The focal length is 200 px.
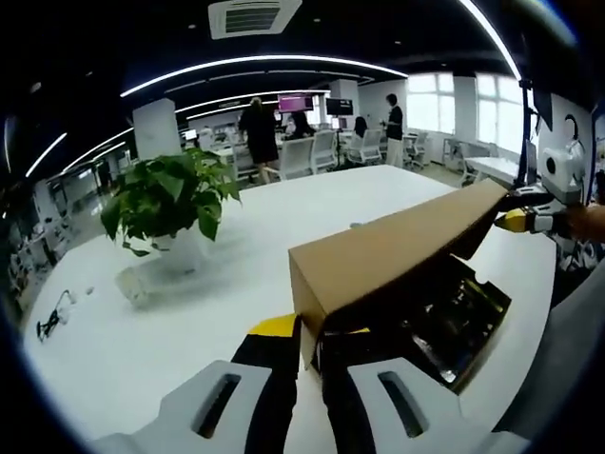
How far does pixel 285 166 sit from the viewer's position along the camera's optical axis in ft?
6.824

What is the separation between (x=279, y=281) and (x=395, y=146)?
3.728 metres

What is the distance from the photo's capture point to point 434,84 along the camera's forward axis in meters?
3.396

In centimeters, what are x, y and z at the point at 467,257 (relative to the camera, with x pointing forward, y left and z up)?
(25.5, -28.1, -5.3)

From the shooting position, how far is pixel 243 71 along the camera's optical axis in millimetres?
3873

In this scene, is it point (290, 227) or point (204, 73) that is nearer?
point (290, 227)

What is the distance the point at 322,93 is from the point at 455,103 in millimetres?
4388

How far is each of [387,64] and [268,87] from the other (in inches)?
146.79

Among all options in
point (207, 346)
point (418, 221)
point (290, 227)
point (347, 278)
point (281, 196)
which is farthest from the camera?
point (281, 196)

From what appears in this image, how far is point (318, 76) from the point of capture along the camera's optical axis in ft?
16.427

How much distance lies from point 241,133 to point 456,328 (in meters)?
3.023

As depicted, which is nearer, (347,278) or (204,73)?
(347,278)

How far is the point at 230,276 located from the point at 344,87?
700.2cm

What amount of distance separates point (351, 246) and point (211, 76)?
5641 millimetres

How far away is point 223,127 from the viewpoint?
5752mm

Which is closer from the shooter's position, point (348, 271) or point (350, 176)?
point (348, 271)

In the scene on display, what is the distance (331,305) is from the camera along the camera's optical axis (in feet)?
0.235

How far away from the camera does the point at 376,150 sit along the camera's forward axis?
313.5 cm

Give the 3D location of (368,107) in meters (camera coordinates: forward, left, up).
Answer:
(5.750, -2.237, 4.116)

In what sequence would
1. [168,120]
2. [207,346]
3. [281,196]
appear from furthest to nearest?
[168,120] → [281,196] → [207,346]

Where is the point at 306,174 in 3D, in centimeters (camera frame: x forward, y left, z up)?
(235.5, -4.9, 62.6)

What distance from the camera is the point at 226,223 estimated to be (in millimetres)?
677

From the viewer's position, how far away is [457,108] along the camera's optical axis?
3126 mm
